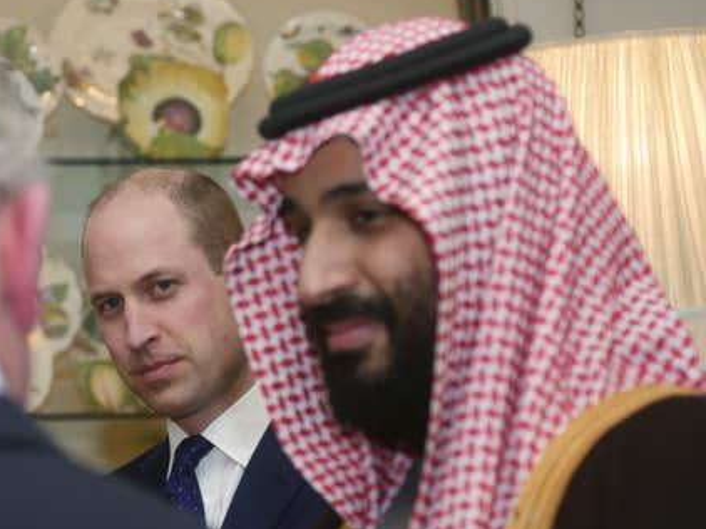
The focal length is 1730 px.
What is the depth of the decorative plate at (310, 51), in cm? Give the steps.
Opposite edges: (269, 96), (357, 18)
Real size ≈ 24.4 cm
Size in the image = √((357 − 269)² + (96 − 18)²) = 118 px
Distance = focal length × real size ÷ size in the image = 1730 × 24.4 ÷ 118 = 357.7 cm
